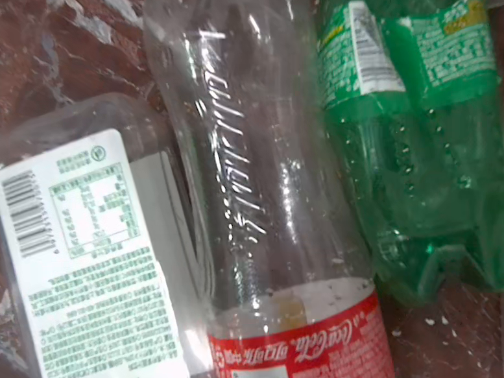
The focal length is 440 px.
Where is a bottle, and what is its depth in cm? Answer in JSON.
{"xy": [410, 78], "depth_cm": 15.0}
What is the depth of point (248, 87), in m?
0.138
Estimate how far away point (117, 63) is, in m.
0.202
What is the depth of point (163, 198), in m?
0.159
